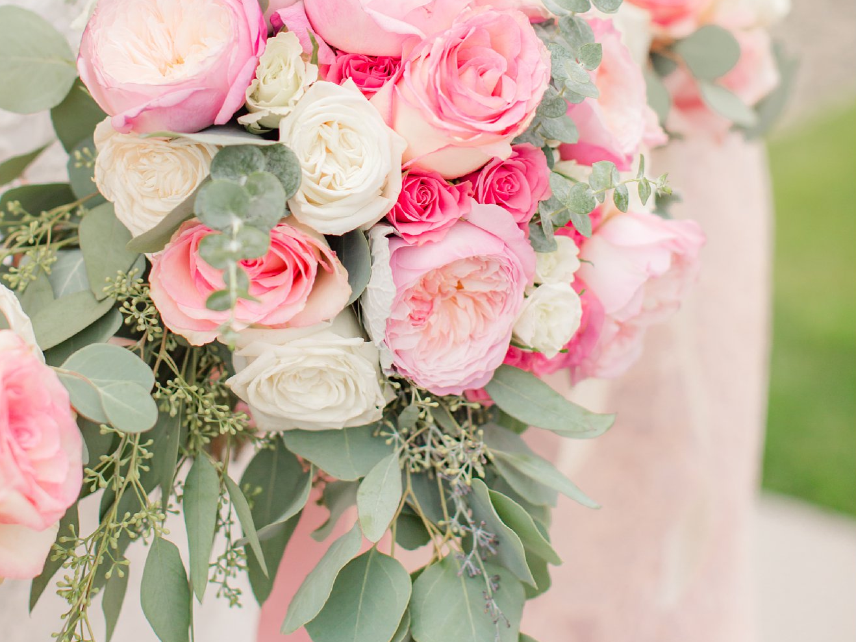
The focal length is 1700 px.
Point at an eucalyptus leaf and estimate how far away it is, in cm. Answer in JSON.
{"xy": [201, 518], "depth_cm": 66.4}
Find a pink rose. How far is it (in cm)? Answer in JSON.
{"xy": [2, 446], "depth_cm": 56.3}
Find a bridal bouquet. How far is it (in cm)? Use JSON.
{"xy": [331, 271], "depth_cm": 65.5}
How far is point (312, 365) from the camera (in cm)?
65.0
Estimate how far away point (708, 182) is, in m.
1.21
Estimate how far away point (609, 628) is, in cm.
123.7
